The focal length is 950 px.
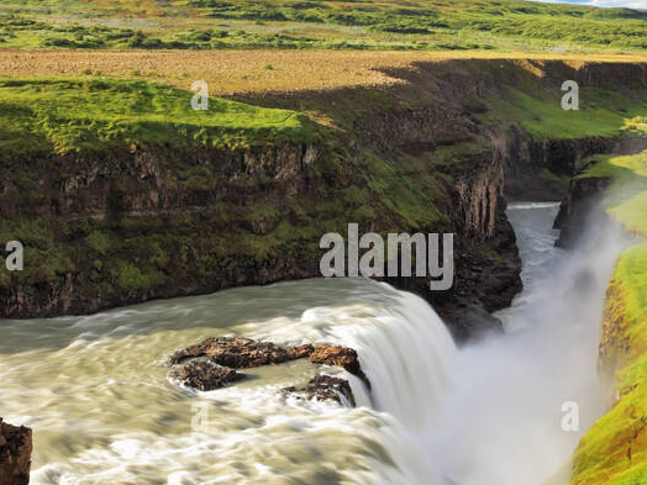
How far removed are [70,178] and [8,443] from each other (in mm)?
58095

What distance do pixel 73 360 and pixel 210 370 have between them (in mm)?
8640

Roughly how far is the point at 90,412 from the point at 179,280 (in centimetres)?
2643

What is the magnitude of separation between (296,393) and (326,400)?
183 cm

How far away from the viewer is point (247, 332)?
6520 cm

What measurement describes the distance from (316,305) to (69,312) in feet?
58.6

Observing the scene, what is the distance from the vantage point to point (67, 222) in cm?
7327

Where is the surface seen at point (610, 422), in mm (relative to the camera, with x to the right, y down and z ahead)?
(16908, 10618, 54365)

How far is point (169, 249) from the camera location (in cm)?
7596

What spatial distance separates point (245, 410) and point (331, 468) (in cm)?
804

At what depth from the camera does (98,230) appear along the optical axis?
74537mm

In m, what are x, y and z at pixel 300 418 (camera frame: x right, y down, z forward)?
(-1.18, 9.47, 50.40)

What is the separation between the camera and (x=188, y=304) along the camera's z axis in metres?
72.3

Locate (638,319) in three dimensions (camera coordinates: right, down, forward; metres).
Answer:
(24.68, 6.01, 72.64)

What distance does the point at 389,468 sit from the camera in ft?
154

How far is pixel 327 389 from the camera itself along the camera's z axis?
5365 cm

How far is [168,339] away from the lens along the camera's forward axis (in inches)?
2481

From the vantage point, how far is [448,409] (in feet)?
220
